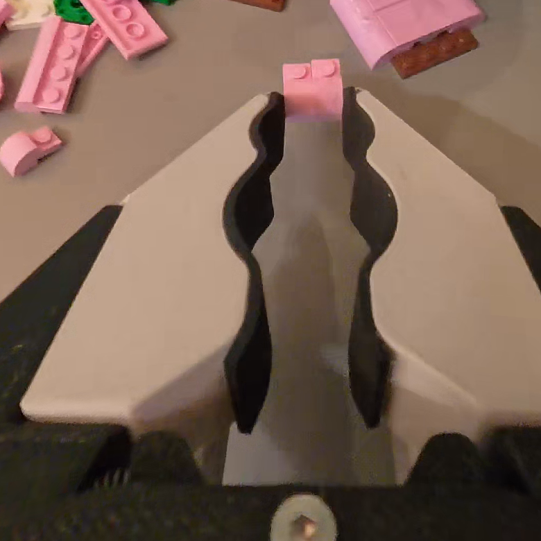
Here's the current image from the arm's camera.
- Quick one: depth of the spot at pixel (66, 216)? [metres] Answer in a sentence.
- The spot at pixel (66, 216) lies at roughly 0.174 m from the camera.
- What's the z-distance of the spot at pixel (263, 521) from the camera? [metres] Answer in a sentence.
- The camera sees the spot at pixel (263, 521) at a depth of 0.057 m.
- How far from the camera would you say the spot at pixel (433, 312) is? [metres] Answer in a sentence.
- The camera is separated from the spot at pixel (433, 312) by 0.077 m.
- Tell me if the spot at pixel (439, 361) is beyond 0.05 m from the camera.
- yes
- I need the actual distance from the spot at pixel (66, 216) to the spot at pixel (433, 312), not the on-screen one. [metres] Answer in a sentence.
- Measured in 3D, the distance from the spot at pixel (66, 216) to the spot at pixel (433, 312) is 0.130 m.
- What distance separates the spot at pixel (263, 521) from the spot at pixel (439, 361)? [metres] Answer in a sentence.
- The vector from the spot at pixel (263, 521) to the spot at pixel (439, 361) has a length of 0.029 m.
